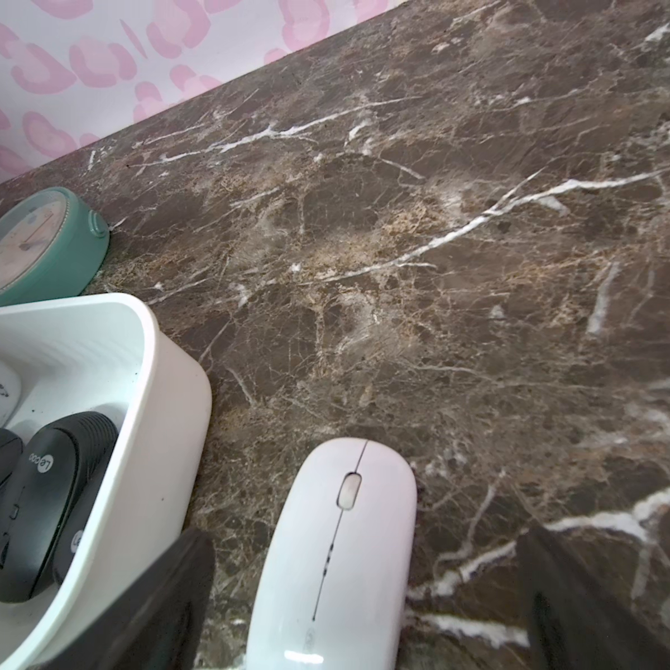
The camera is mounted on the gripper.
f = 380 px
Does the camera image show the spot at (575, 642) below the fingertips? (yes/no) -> Yes.
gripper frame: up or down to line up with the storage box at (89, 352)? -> For pointing at the storage box at (89, 352), the required vertical shift in the tool frame is down.
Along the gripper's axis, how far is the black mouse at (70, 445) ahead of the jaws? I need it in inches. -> That'd be 4.1 inches.
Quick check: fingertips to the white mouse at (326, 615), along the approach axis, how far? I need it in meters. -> Estimated 0.019 meters.
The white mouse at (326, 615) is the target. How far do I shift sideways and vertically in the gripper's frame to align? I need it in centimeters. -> The in-plane displacement from the gripper axis to the white mouse at (326, 615) amounts to 1.2 centimeters to the left and 6.1 centimeters down.
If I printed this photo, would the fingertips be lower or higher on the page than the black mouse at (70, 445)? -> In the photo, the fingertips appear lower than the black mouse at (70, 445).
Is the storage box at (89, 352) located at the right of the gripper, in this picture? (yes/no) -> no
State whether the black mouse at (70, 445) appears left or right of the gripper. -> Left!
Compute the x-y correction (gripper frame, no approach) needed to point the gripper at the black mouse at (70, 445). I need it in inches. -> In the gripper's own frame, pointing the fingers straight at the black mouse at (70, 445) calls for a shift of 6.6 inches to the left and 2.4 inches down.
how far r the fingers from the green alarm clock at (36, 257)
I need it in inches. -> The fingertips are 14.4 inches from the green alarm clock at (36, 257).
